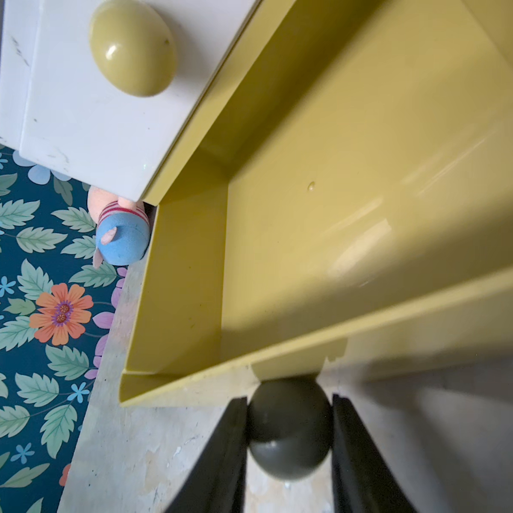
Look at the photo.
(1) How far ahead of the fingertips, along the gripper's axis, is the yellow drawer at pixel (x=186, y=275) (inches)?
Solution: 3.9 inches
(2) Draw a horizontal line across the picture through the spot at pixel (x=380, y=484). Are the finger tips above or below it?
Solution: above
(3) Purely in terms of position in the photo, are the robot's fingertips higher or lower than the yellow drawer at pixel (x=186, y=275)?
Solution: lower
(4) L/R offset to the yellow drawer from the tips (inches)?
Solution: 2.5 inches left
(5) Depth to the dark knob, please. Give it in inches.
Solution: 3.2 inches
